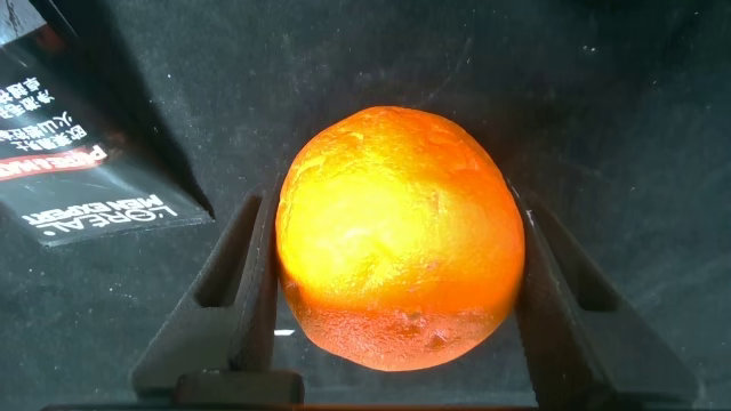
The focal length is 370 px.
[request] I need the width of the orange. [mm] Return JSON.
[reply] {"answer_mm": 62}
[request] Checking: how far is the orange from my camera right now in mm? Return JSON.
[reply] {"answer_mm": 79}
